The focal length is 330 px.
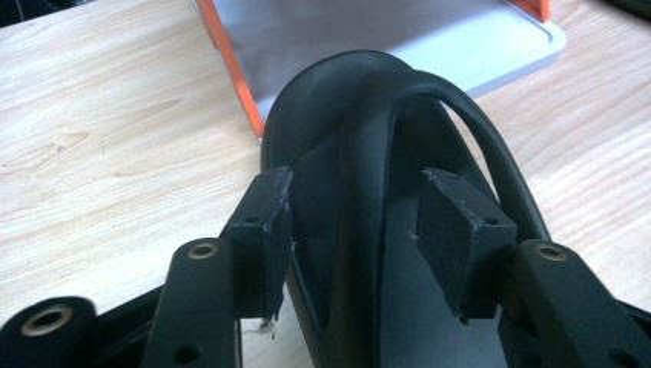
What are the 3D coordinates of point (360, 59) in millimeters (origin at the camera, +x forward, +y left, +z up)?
(207, -23, 78)

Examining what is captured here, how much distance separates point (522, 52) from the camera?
0.243 metres

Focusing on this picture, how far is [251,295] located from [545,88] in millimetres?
255

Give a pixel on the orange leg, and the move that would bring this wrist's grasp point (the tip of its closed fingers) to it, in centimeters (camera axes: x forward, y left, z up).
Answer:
(231, 65), offset (8.9, 6.7, 7.9)

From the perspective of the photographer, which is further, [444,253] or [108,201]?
[108,201]

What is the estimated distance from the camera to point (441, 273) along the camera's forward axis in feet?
0.295

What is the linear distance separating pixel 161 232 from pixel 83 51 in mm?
222

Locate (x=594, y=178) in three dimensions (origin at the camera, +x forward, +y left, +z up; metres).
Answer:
(0.196, -0.162, 0.003)

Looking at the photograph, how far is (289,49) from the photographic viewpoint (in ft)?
0.878

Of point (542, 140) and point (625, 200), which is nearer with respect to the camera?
point (625, 200)

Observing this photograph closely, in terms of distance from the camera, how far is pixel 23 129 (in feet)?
0.842

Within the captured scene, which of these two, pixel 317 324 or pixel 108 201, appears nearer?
pixel 317 324

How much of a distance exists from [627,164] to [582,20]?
0.478 ft

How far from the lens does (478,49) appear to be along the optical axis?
9.79 inches

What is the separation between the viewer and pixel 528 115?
22.5 centimetres

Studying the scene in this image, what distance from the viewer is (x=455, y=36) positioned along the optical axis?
0.259m

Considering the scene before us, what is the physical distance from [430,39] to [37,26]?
1.249 ft

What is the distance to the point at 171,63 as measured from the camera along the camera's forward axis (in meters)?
0.285
